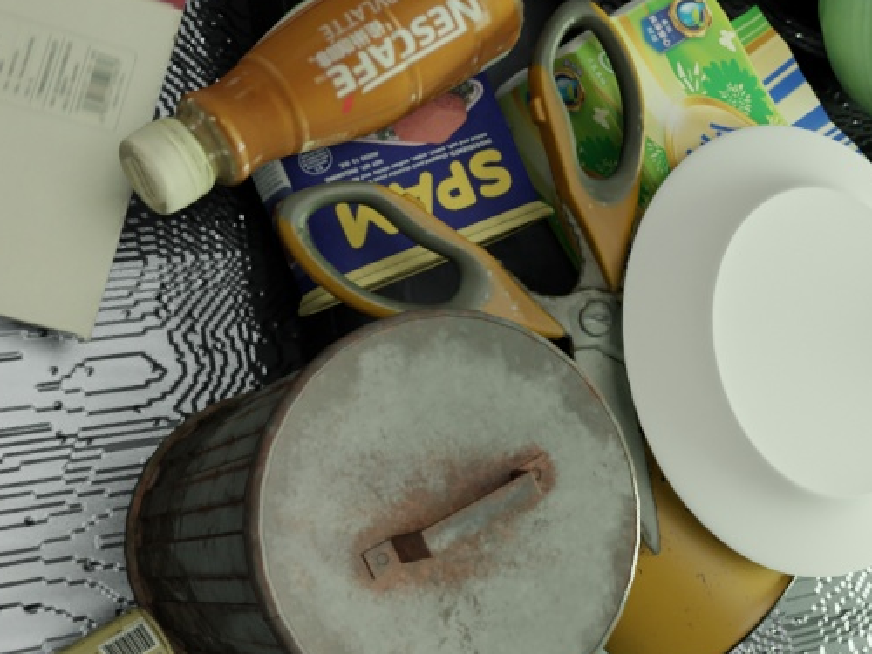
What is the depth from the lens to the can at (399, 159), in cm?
68.5
